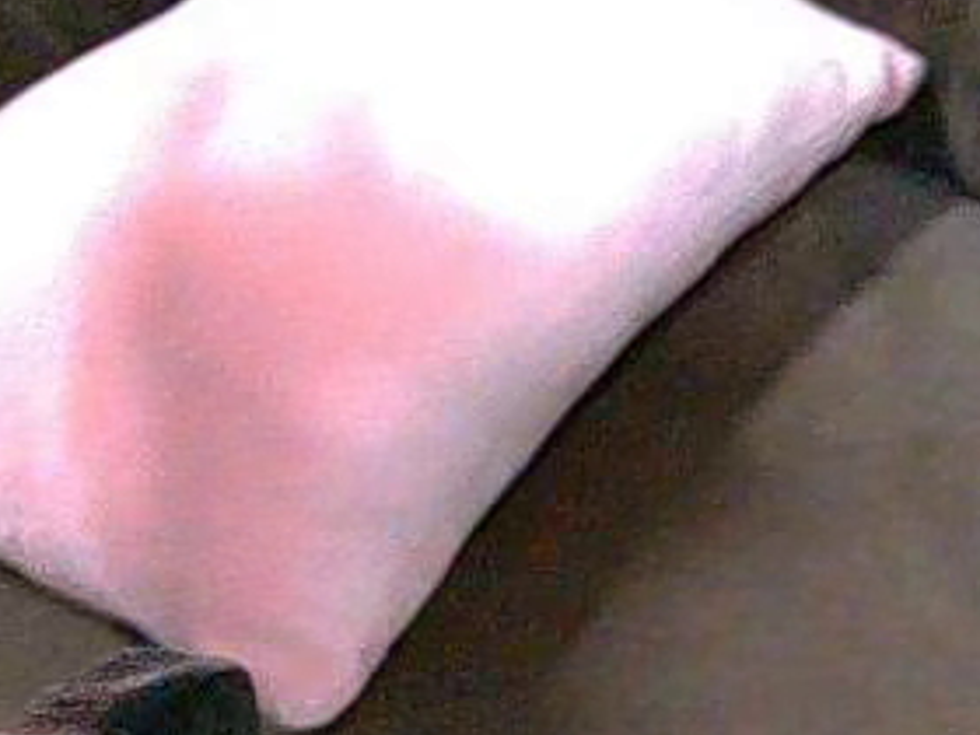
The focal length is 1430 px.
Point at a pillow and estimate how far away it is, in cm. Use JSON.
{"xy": [302, 274], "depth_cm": 45.8}
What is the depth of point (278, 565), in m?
0.450
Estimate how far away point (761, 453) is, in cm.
52.5
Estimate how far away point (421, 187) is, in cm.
46.9
